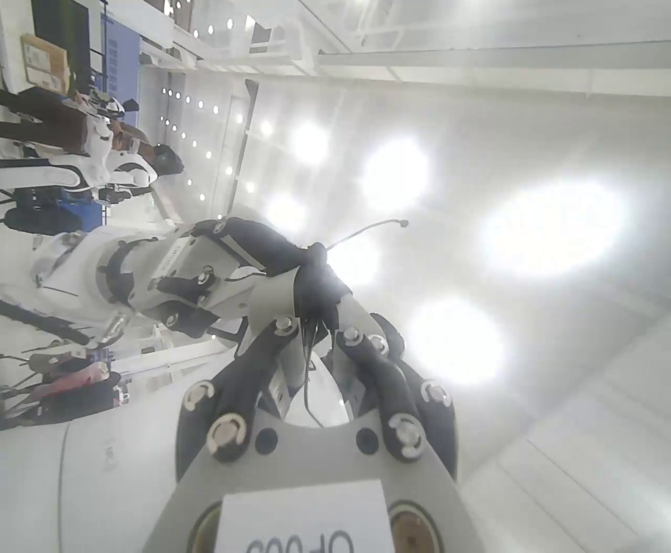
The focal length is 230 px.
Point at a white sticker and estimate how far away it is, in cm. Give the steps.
Pixel: (332, 517)
Edge pixels: (220, 516), (387, 516)
Apparent size = 387 − 220 = 167 px
Physical size ≈ 3.4 cm
Depth = focal length × physical size ÷ apparent size = 230 × 3.4 ÷ 167 = 4.7 cm
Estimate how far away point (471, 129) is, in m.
3.687
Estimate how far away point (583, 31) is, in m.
3.018
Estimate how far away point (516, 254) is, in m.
3.554
